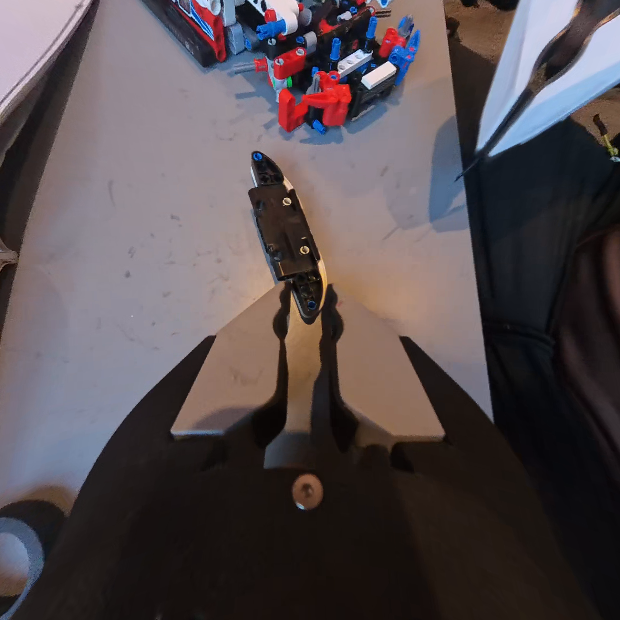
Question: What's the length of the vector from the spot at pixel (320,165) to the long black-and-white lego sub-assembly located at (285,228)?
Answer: Around 6.3 centimetres, point to point.

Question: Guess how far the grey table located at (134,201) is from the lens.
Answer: Approximately 15.7 centimetres.

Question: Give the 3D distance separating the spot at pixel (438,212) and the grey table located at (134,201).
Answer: Around 19.5 centimetres.

